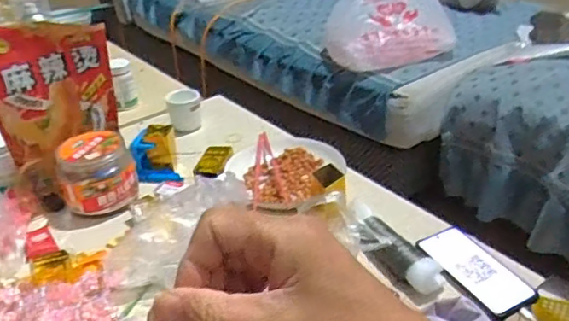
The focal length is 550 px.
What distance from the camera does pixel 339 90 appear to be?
1.451 m

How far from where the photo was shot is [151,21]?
217.5cm

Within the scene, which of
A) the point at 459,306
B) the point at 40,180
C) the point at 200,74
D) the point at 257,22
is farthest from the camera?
the point at 200,74

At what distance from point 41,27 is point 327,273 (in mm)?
744

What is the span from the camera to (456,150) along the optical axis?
1.343 m

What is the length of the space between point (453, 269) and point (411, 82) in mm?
726

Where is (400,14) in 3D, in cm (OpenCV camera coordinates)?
(30.2, -37.8, 140.6)

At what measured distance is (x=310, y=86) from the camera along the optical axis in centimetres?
153.7

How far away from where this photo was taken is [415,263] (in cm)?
66.3

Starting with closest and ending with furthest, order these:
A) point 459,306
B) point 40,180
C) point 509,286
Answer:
point 459,306, point 509,286, point 40,180

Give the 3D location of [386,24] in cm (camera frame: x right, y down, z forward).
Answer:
(26.1, -34.9, 138.9)

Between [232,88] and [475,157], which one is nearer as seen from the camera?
[475,157]

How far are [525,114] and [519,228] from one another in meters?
0.281

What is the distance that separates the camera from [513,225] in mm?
1290

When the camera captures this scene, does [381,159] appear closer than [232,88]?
Yes

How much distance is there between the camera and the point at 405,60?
53.18 inches

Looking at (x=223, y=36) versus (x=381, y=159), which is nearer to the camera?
(x=381, y=159)

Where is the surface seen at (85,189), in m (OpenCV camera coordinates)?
(-0.294, 0.043, 0.834)

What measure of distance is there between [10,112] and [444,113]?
0.959 metres

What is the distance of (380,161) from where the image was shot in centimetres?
145.4

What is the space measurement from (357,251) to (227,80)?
129.5 centimetres

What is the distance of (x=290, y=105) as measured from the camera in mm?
1635

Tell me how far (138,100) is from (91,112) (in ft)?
0.832
